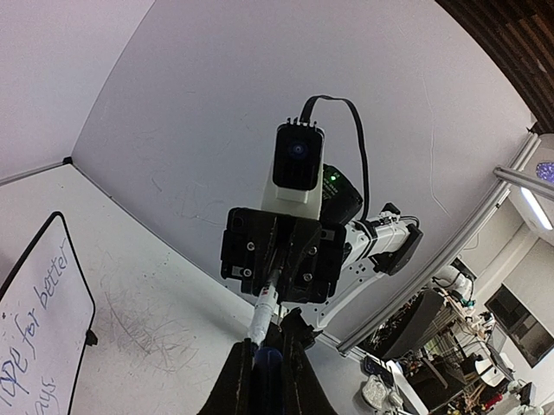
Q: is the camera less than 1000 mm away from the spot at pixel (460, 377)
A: no
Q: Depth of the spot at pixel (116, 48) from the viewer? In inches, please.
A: Roughly 25.2 in.
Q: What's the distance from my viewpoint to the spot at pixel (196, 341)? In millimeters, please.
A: It's roughly 571 mm from the lens.
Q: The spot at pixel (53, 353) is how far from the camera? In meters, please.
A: I'd estimate 0.267 m.
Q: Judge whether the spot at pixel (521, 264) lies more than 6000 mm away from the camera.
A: no
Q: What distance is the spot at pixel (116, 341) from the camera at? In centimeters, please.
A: 44.2 cm from the camera.
